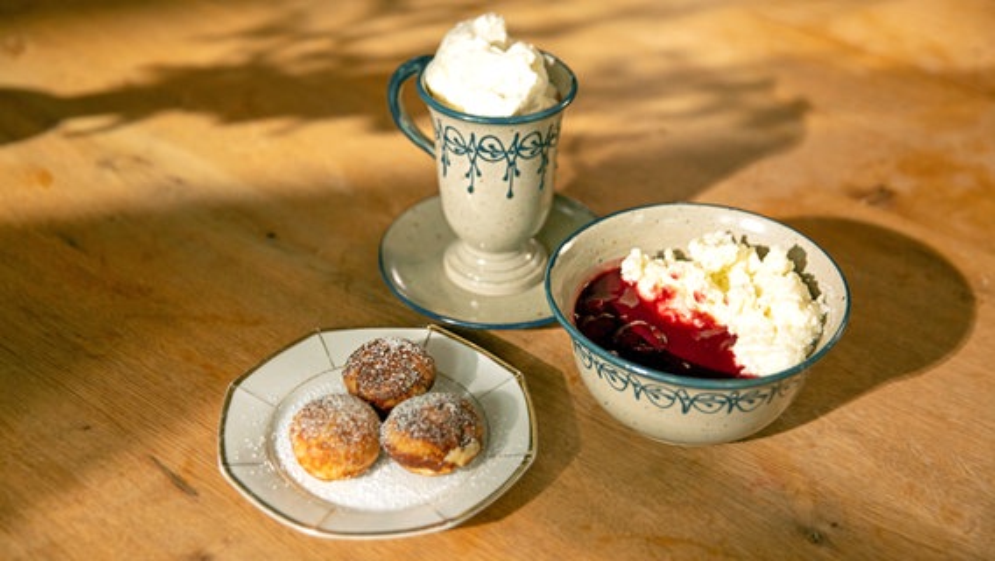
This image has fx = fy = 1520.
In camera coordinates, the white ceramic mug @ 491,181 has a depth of 849mm.
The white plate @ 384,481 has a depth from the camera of 748mm.
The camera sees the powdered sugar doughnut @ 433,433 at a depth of 737mm.
